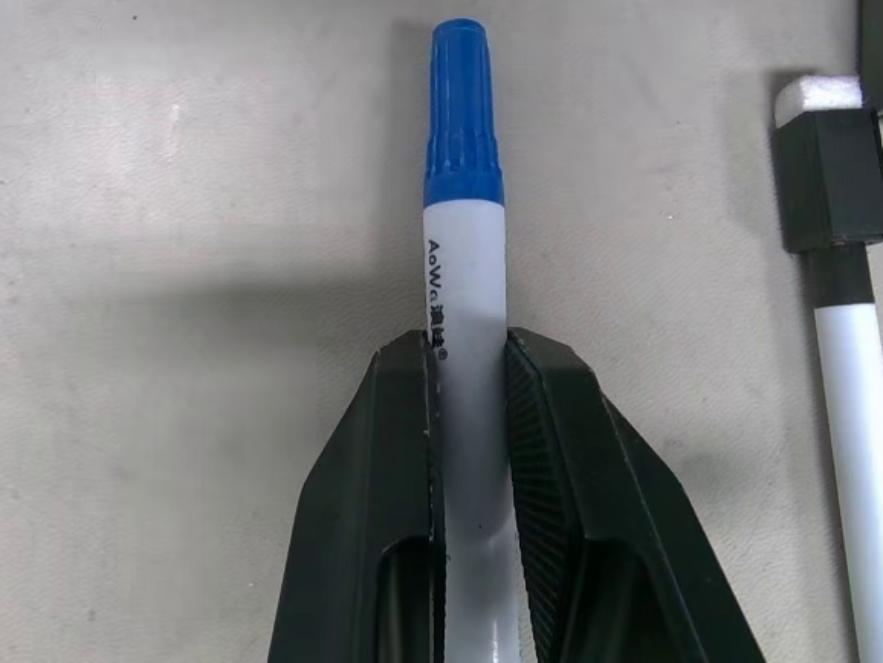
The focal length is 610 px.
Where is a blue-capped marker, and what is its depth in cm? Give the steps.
Position in the image: (463, 181)
Endpoints: (430, 342), (505, 340)
Span in the image = sqrt((505 - 430)^2 + (342 - 340)^2) = 75 px
Physical span ≈ 1.2 cm
Depth = focal length * physical span / span in the image = 610 * 1.2 / 75 = 9.8 cm
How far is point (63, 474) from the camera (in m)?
0.103
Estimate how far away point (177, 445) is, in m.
0.104
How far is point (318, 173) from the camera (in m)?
0.111
